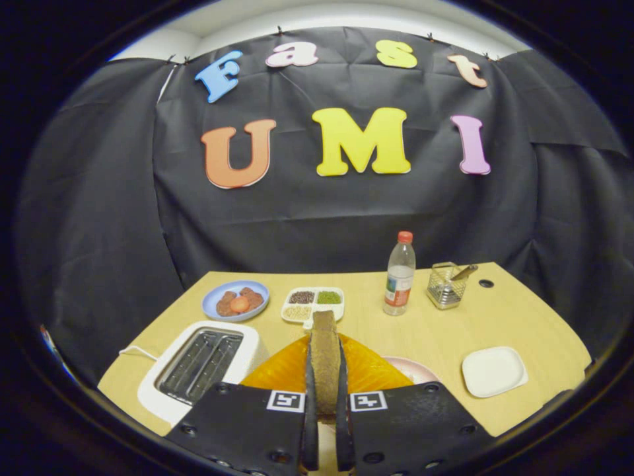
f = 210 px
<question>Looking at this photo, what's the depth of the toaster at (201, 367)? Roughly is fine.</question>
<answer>8in</answer>
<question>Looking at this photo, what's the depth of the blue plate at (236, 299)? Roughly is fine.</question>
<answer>20in</answer>
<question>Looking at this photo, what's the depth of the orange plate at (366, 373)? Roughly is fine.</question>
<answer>3in</answer>
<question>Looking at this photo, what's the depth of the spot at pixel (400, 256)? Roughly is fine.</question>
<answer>17in</answer>
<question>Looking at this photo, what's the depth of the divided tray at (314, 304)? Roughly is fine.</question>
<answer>21in</answer>
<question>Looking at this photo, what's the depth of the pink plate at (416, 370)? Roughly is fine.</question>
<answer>11in</answer>
